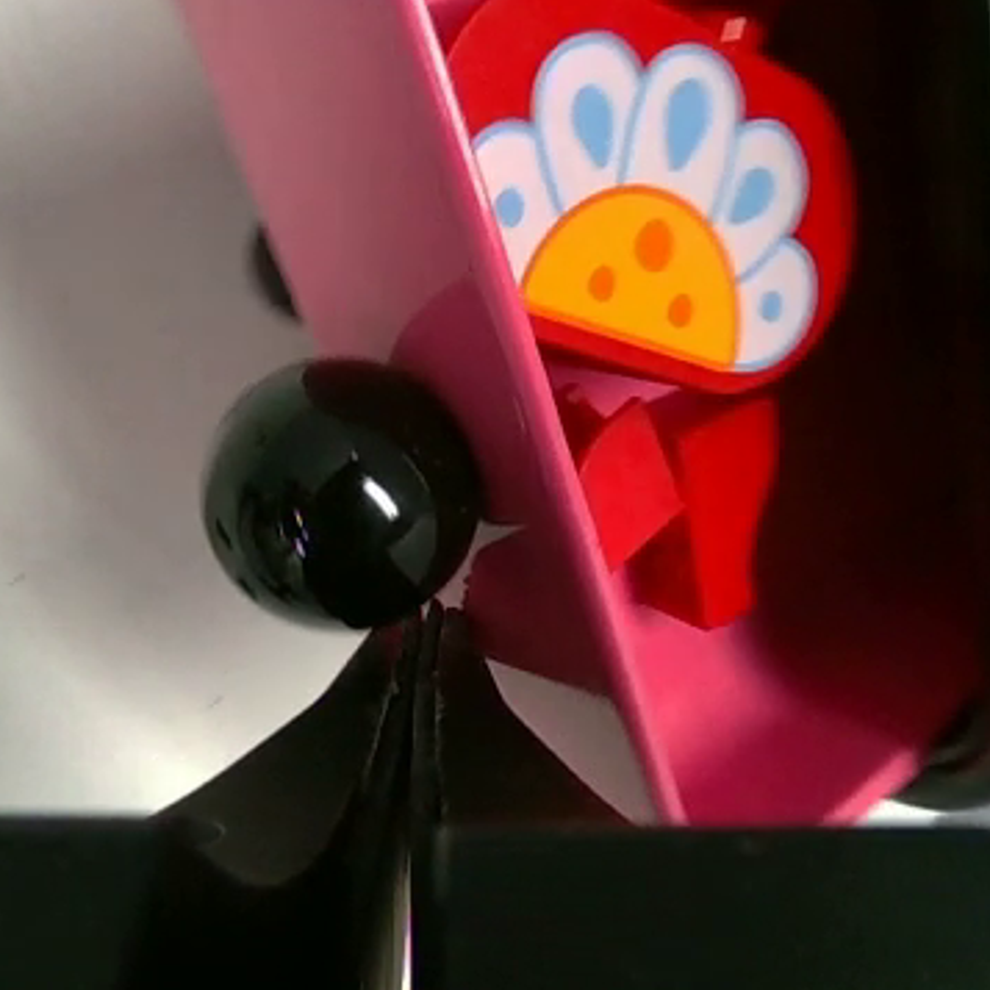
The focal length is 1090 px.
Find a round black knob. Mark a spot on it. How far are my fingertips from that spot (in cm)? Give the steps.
Where the fingertips would meet: at (423, 631), depth ≈ 14.9 cm
Round black knob: at (342, 486), depth ≈ 11.0 cm
Ahead = object depth - fingertip depth = 11.0 - 14.9 = -3.9 cm
Right of the fingertips ≈ -0.6 cm
Down from the fingertips ≈ -1.9 cm
Distance = sqrt(ahead^2 + right^2 + down^2) = sqrt((-3.9)^2 + (-0.6)^2 + (-1.9)^2) = 4.4 cm
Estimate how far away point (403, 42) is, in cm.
8.8
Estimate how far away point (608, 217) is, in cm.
12.0
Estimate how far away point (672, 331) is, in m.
0.130
